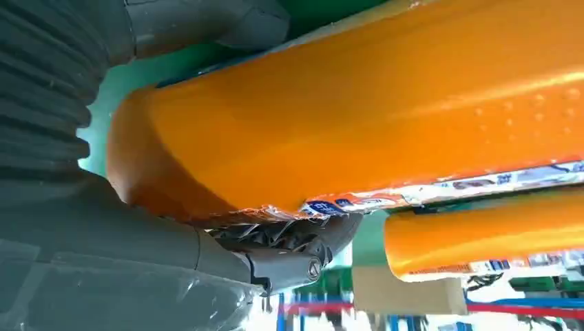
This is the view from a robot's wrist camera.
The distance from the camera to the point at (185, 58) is 0.125 metres.
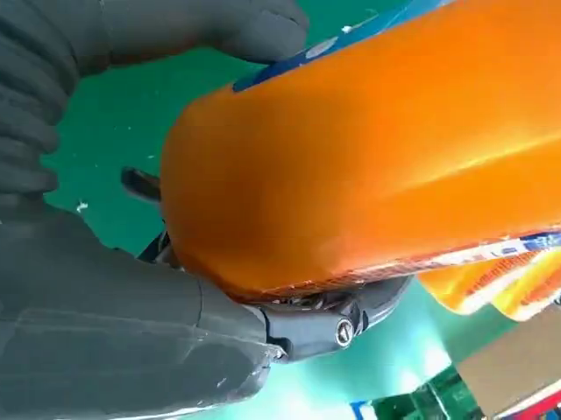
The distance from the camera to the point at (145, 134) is 0.183 metres.
